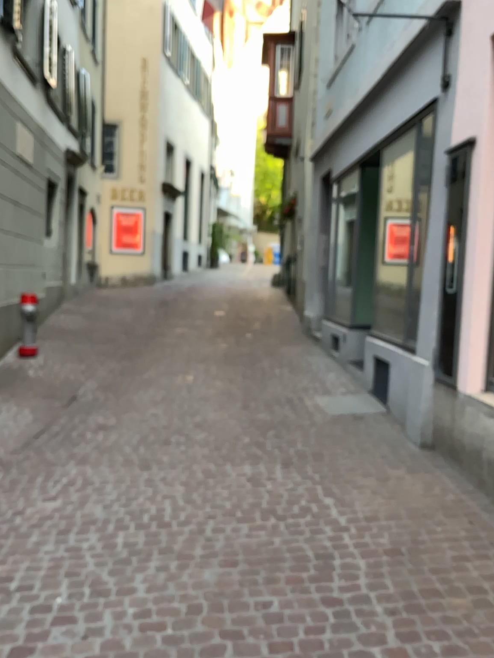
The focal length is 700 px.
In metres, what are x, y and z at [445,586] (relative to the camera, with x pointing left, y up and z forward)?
(-0.82, -1.06, 2.90)

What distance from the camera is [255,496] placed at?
4.05m

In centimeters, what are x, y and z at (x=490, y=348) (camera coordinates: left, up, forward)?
(-149, -12, 430)

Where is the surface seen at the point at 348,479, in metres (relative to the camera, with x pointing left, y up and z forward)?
(-0.62, -0.92, 4.27)

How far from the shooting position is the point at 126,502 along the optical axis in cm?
402

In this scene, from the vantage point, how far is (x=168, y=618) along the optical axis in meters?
2.72

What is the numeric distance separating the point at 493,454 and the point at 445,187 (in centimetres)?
187

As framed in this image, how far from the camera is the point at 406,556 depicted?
318cm

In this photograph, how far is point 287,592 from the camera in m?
2.89

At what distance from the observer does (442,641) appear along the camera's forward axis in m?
2.51

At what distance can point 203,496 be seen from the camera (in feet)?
13.4

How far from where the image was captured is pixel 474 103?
4.26m

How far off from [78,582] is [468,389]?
254 cm

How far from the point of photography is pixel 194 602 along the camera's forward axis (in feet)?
9.29
